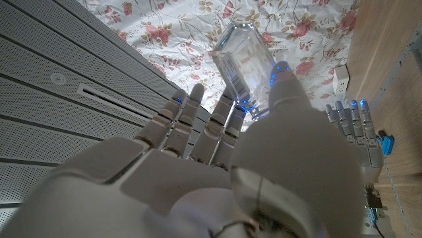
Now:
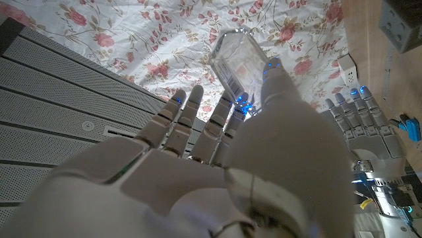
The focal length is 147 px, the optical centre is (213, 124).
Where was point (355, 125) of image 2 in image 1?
[347, 133]
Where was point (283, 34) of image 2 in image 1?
[298, 29]
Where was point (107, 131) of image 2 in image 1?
[81, 89]
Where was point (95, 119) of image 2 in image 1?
[68, 73]
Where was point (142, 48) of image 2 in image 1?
[145, 2]
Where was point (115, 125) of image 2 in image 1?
[91, 84]
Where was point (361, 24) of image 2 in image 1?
[373, 39]
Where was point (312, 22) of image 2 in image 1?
[327, 25]
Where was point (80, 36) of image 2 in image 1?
out of view
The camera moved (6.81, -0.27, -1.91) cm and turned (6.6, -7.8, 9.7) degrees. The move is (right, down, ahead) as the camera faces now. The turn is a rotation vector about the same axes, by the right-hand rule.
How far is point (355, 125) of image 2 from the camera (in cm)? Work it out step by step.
In image 1: (347, 133)
Lens distortion: small
Corrected for the turn = (347, 133) rotated by (-6.6, 7.8, -9.7) degrees = (391, 124)
Shift in x = 391 − 355 = 36 px
Pixels from centre = 391 − 213 = 178 px
Depth = (focal length × move right − pixels from centre × move ahead) / shift = (147 × 6.81 − 178 × (-1.91)) / 36 = (1001.07 − (-339.98)) / 36 = 1341.05 / 36 = 37.3 cm
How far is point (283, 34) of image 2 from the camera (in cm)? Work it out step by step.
In image 1: (298, 29)
Lens distortion: small, but non-square pixels can throw off triangulation
Estimated depth ≈ 55.6 cm
